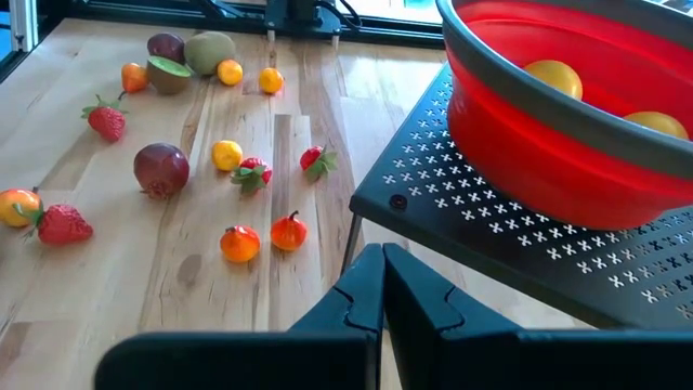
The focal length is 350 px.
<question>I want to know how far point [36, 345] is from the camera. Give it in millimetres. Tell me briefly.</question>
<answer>238 millimeters or so.</answer>
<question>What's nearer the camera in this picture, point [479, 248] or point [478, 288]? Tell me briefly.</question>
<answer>I'd say point [479, 248].</answer>
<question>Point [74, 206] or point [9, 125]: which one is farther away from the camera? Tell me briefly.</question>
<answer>It's point [9, 125].</answer>
